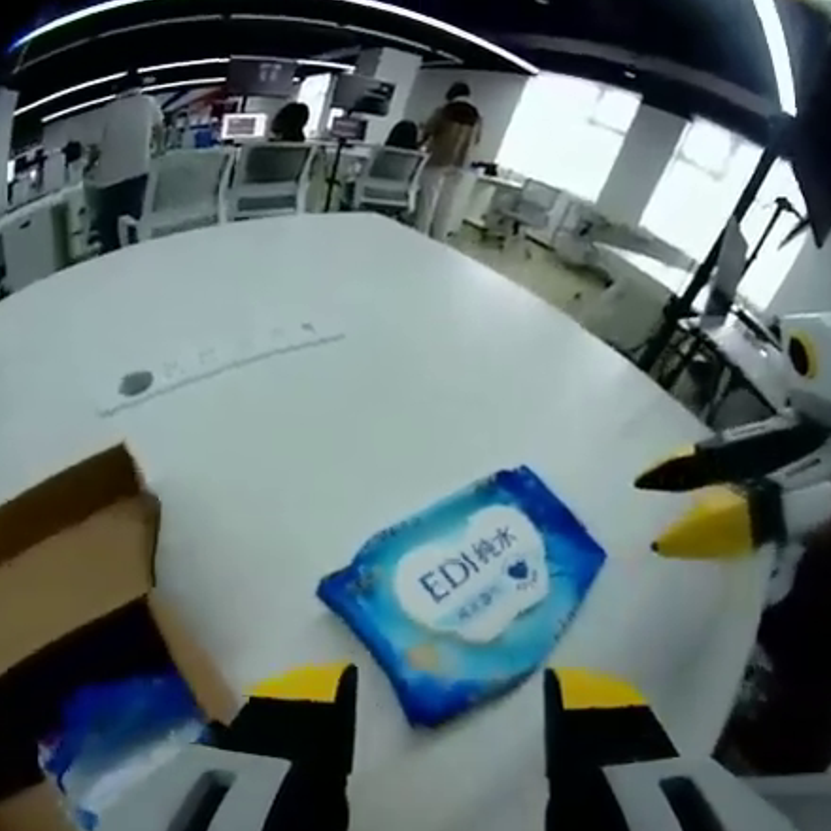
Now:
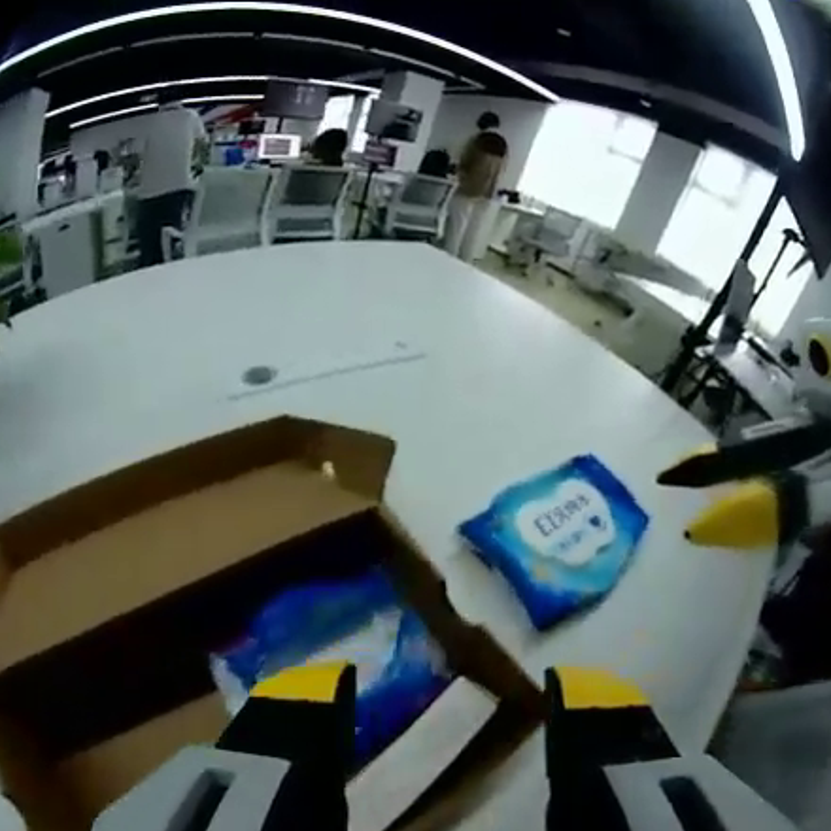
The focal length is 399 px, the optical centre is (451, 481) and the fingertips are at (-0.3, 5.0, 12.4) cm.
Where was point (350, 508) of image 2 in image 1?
[125, 596]
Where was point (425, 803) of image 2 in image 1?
out of view
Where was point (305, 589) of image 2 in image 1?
[105, 686]
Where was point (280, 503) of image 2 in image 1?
[86, 573]
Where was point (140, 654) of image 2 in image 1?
out of view
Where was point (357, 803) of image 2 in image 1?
out of view
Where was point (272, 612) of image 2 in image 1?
[78, 709]
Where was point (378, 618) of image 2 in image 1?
[177, 728]
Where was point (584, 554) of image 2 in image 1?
[496, 623]
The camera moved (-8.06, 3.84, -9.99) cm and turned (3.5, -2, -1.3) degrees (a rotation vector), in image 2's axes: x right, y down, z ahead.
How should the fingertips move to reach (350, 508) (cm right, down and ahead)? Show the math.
In image 1: (125, 596)
Lens distortion: too large to triangulate
Depth by eye ≈ 23.0 cm
Right of the camera ≈ -6.0 cm
Down from the camera ≈ 1.6 cm
Offset = (right, down, depth) − fingertips = (-6.0, 1.6, 23.0) − (-0.3, 5.0, 12.4) = (-5.7, -3.4, 10.6) cm
Would the fingertips close on that exact spot? no
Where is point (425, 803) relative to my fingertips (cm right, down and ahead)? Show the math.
In image 1: out of view, so can't triangulate
Depth by eye ≈ 15.3 cm
Right of the camera ≈ -1.3 cm
Down from the camera ≈ 16.3 cm
Offset = (right, down, depth) − fingertips = (-1.3, 16.3, 15.3) − (-0.3, 5.0, 12.4) = (-1.0, 11.3, 2.9) cm
Would the fingertips close on that exact spot? no
